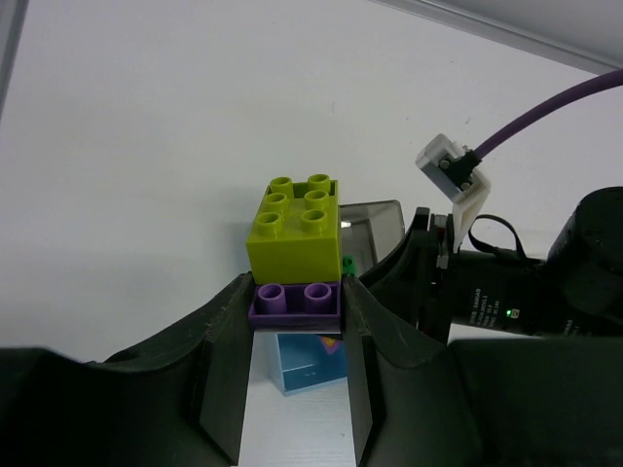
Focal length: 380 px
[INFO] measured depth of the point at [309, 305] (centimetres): 12.9
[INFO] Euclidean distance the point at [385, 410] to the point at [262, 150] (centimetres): 40.7
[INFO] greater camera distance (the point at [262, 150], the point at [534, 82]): point at [534, 82]
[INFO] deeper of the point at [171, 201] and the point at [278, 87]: point at [278, 87]
